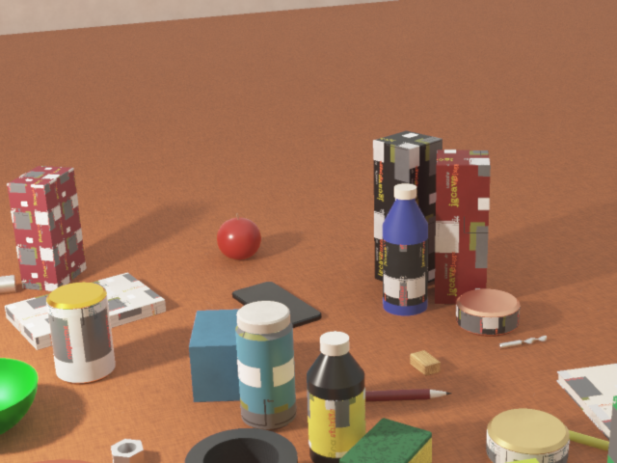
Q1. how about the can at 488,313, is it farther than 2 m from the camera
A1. No.

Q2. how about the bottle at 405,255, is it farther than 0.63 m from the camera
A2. Yes.

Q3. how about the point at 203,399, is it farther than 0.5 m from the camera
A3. Yes.

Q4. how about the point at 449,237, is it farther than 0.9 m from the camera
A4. Yes.

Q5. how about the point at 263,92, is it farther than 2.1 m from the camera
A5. Yes.

